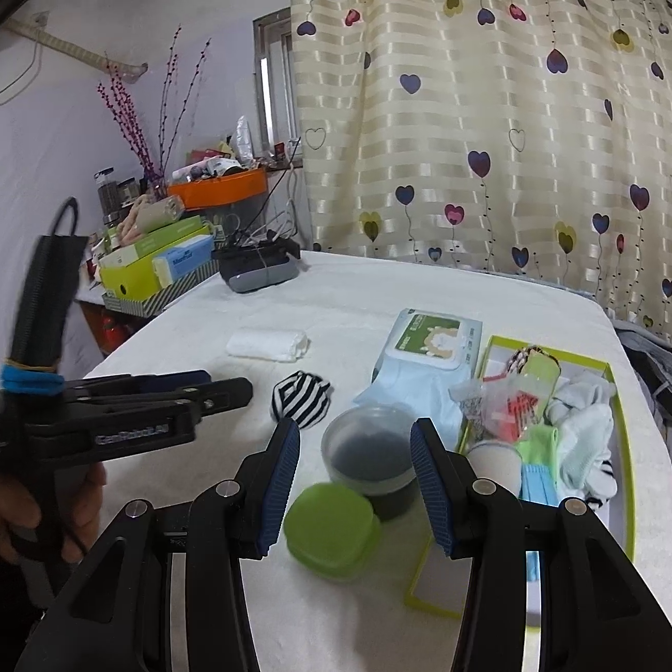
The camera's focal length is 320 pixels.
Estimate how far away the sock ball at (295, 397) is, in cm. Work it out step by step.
Actual size ≈ 5.6 cm
Opposite edges: (273, 390), (328, 409)
Size in the image = √((328 - 273)² + (409 - 390)²) = 58 px
Distance from the camera = focal length · actual size / size in the image = 320 · 5.6 / 58 = 30.9 cm
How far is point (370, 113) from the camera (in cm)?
56.6
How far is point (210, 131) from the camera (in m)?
0.779
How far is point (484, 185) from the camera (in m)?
0.621
